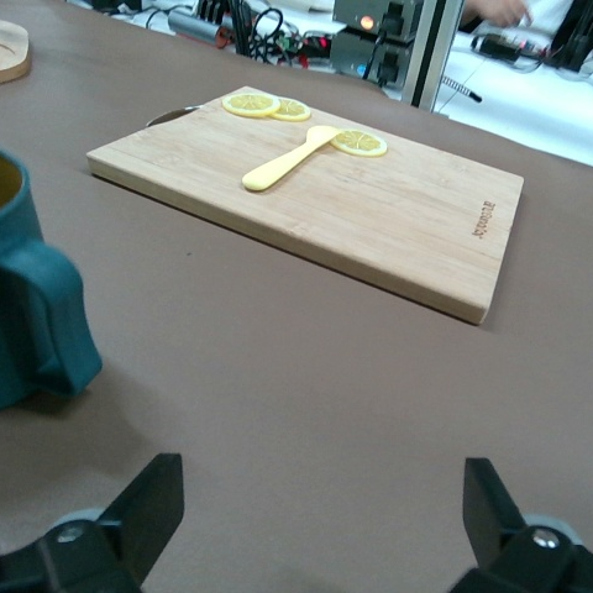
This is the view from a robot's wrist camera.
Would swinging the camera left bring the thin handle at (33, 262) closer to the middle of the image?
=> Yes
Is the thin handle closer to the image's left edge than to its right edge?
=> Yes
